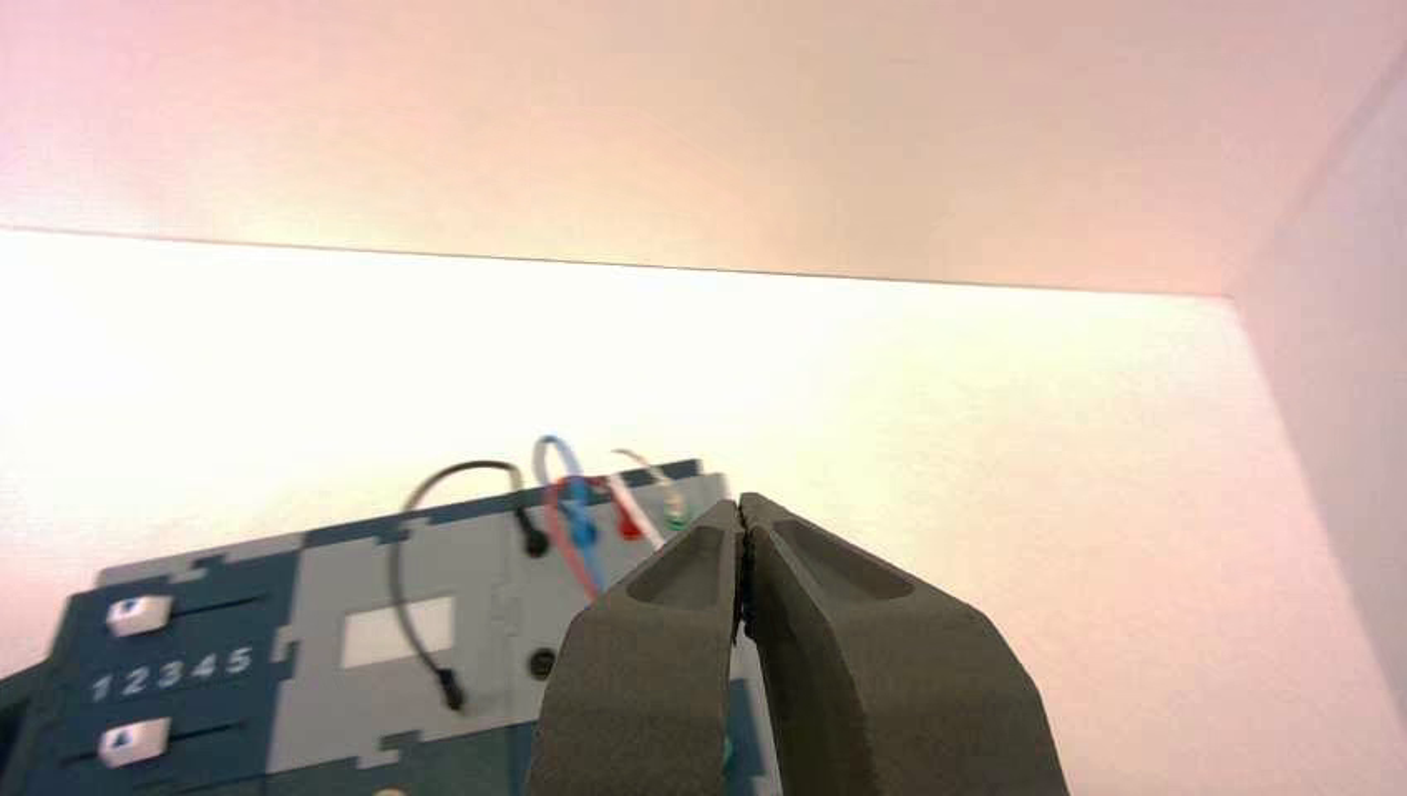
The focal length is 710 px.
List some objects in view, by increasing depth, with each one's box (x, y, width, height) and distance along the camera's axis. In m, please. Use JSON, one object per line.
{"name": "gray electronic task board", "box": [0, 496, 780, 300], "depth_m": 0.307}
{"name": "black cable", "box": [387, 459, 161, 252], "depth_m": 0.333}
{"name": "blue cable", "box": [533, 434, 71, 158], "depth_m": 0.334}

